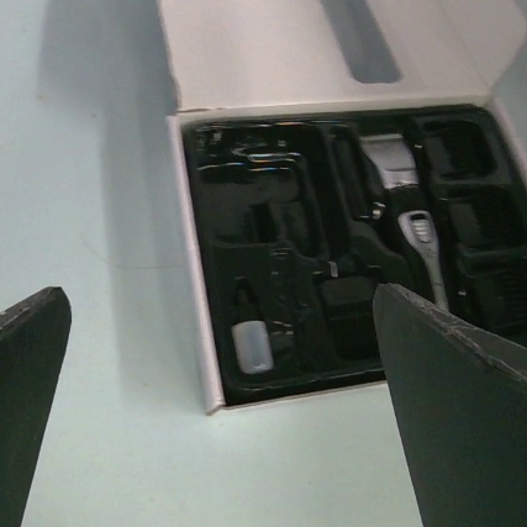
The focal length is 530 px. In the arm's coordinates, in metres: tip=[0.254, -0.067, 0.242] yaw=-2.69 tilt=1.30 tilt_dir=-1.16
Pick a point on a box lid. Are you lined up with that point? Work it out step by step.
Box lid: at (254, 33)
Going straight down, the gripper lands at: (179, 403)
Gap right in the image ≈ 0.050 m
Gap up in the image ≈ 0.287 m
Image right, in the arm's axes = (cos(yaw), sin(yaw)) = (cos(-2.69), sin(-2.69)) = (-0.900, -0.436)
Image up, in the arm's axes = (-sin(yaw), cos(yaw)) = (0.436, -0.900)
Move = gap right × image right + gap up × image up = 0.050 × (-0.900, -0.436) + 0.287 × (0.436, -0.900) = (0.080, -0.280) m
Target = tip + move = (0.254, -0.067) + (0.080, -0.280) = (0.334, -0.347) m
Length of the move = √(0.080² + (-0.280)²) = 0.291 m
Lined up (within 0.02 m)? 0.291 ≥ 0.02, so no
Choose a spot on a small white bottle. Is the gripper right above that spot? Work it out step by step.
Small white bottle: at (251, 346)
Going straight down, the gripper lands at: (179, 403)
Gap right in the image ≈ 0.041 m
Gap up in the image ≈ 0.029 m
Image right, in the arm's axes = (cos(yaw), sin(yaw)) = (cos(-2.69), sin(-2.69)) = (-0.900, -0.436)
Image up, in the arm's axes = (-sin(yaw), cos(yaw)) = (0.436, -0.900)
Move = gap right × image right + gap up × image up = 0.041 × (-0.900, -0.436) + 0.029 × (0.436, -0.900) = (-0.024, -0.044) m
Target = tip + move = (0.254, -0.067) + (-0.024, -0.044) = (0.230, -0.111) m
Length of the move = √((-0.024)² + (-0.044)²) = 0.050 m
Lined up (within 0.02 m)? 0.050 ≥ 0.02, so no
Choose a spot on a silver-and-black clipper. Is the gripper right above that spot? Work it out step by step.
Silver-and-black clipper: at (410, 200)
Going straight down, the gripper lands at: (179, 403)
Gap right in the image ≈ 0.165 m
Gap up in the image ≈ 0.141 m
Image right, in the arm's axes = (cos(yaw), sin(yaw)) = (cos(-2.69), sin(-2.69)) = (-0.900, -0.436)
Image up, in the arm's axes = (-sin(yaw), cos(yaw)) = (0.436, -0.900)
Move = gap right × image right + gap up × image up = 0.165 × (-0.900, -0.436) + 0.141 × (0.436, -0.900) = (-0.087, -0.199) m
Target = tip + move = (0.254, -0.067) + (-0.087, -0.199) = (0.167, -0.266) m
Length of the move = √((-0.087)² + (-0.199)²) = 0.217 m
Lined up (within 0.02 m)? 0.217 ≥ 0.02, so no
